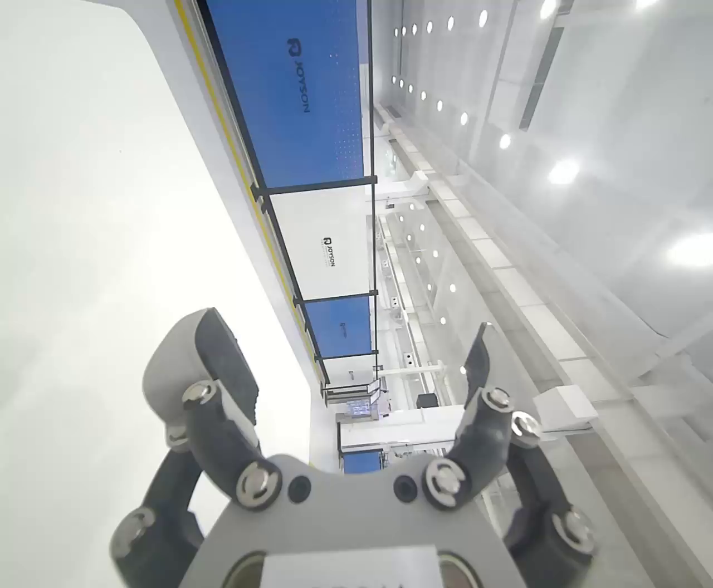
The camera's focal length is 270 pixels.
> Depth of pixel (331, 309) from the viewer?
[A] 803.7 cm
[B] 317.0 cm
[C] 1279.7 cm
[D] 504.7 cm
B
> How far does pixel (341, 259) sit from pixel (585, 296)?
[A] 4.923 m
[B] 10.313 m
A
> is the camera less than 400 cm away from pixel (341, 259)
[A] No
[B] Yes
B
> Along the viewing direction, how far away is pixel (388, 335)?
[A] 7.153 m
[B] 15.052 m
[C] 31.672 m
A
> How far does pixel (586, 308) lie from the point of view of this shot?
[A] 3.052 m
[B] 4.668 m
B
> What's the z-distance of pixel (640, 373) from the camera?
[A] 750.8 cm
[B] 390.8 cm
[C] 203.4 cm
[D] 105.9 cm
B
